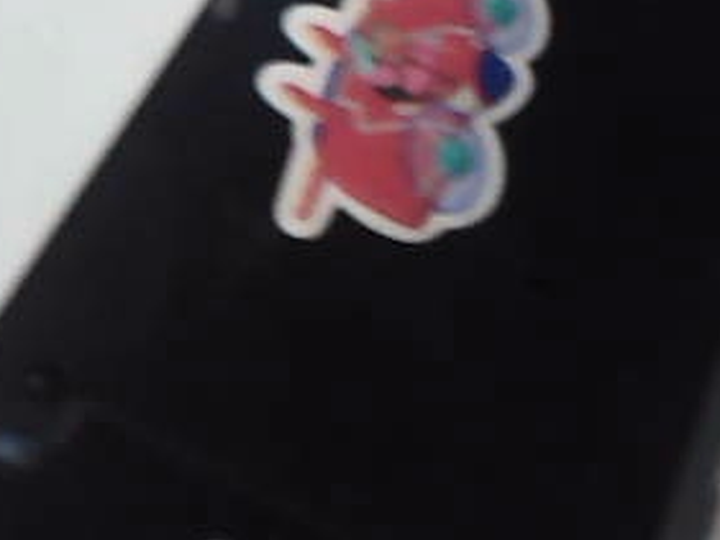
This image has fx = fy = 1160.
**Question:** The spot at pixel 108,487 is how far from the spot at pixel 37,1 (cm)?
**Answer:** About 7.7 cm

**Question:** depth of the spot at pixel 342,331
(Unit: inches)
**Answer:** About 5.3 in

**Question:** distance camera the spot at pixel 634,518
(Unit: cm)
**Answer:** About 13.7 cm

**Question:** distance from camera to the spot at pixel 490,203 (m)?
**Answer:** About 0.144 m

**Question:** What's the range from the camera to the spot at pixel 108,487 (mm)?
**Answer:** About 120 mm

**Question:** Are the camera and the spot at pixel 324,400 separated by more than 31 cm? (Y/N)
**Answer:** N

